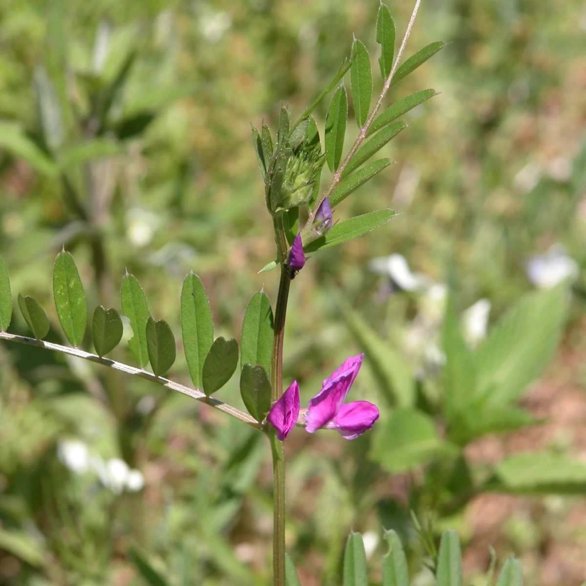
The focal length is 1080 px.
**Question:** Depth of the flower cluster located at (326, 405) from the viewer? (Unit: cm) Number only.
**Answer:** 18.5

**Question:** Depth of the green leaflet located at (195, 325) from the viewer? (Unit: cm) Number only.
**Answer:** 21.1

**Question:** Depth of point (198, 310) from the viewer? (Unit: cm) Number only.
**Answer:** 20.9

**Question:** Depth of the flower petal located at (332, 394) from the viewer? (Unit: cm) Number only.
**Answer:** 18.5

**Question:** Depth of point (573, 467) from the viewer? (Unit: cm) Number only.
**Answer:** 29.8

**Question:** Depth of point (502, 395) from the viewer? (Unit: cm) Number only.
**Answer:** 31.5

